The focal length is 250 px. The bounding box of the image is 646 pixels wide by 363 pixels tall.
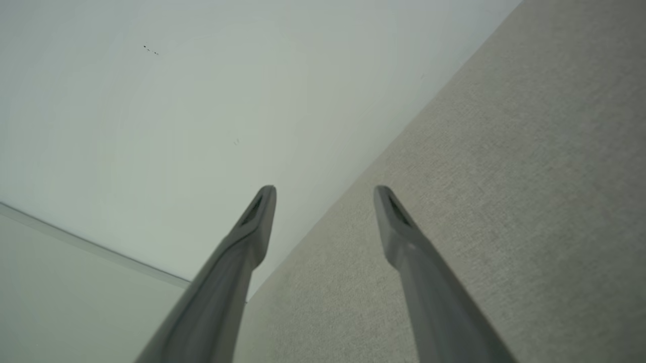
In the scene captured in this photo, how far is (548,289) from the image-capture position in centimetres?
14.5

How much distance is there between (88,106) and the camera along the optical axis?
0.601 meters

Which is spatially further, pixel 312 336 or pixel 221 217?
pixel 221 217

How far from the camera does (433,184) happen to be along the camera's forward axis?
0.273 m

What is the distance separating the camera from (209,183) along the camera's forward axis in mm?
711

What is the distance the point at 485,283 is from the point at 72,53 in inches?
34.06

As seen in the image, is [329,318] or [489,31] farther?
[489,31]

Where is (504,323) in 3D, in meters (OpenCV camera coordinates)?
(0.118, 0.094, 0.156)

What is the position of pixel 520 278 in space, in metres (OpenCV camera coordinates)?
(0.132, 0.066, 0.161)

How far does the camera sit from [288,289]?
474 mm

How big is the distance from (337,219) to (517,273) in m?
0.304

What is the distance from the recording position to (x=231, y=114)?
59.7 cm

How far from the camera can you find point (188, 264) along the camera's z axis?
90.4 centimetres

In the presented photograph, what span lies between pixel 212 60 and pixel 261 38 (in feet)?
0.401

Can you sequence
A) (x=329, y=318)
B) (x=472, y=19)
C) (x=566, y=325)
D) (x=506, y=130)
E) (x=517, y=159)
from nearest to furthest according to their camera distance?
(x=566, y=325) → (x=517, y=159) → (x=506, y=130) → (x=329, y=318) → (x=472, y=19)

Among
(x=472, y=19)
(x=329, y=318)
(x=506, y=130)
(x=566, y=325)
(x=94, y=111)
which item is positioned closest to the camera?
(x=566, y=325)

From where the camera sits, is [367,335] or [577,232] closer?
[577,232]

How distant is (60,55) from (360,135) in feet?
2.399

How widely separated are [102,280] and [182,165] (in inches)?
21.32

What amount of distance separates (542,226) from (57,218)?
1.269 metres

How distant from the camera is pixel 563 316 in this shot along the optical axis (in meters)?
0.133

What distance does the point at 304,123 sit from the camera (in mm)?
598

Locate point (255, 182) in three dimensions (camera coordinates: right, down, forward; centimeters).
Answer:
(-19.1, 0.9, 69.7)
